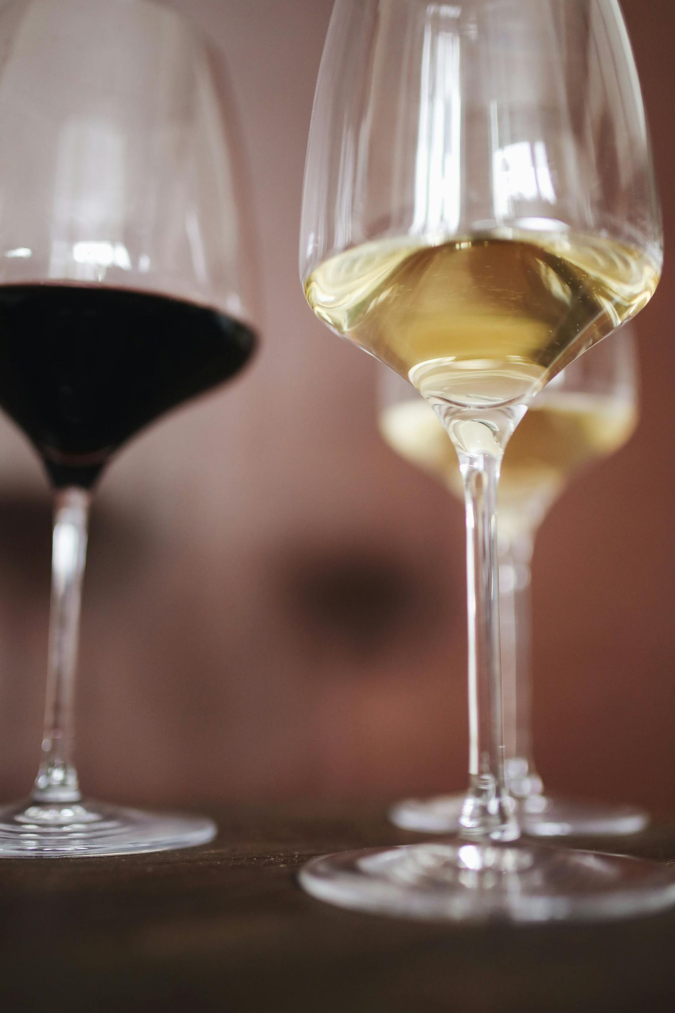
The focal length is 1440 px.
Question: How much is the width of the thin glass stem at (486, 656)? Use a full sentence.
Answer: In reality, the thin glass stem at (486, 656) is 0.006 m wide.

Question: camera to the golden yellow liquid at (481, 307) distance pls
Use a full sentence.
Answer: The estimated depth of the golden yellow liquid at (481, 307) from the camera is 0.334 m.

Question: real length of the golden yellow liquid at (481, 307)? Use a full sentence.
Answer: In the real world, the longest dimension of the golden yellow liquid at (481, 307) is about 0.079 m.

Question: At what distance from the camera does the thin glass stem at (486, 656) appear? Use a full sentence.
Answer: The camera depth at the thin glass stem at (486, 656) is 0.341 m.

